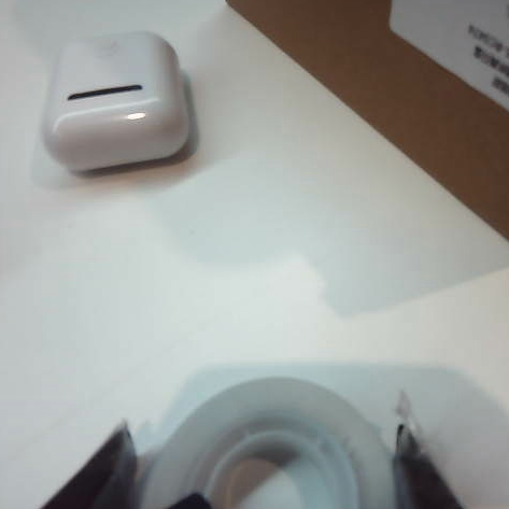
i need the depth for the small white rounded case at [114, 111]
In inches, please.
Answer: I'd say 5.5 in.
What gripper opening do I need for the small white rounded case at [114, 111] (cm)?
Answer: It's about 4.0 cm across.
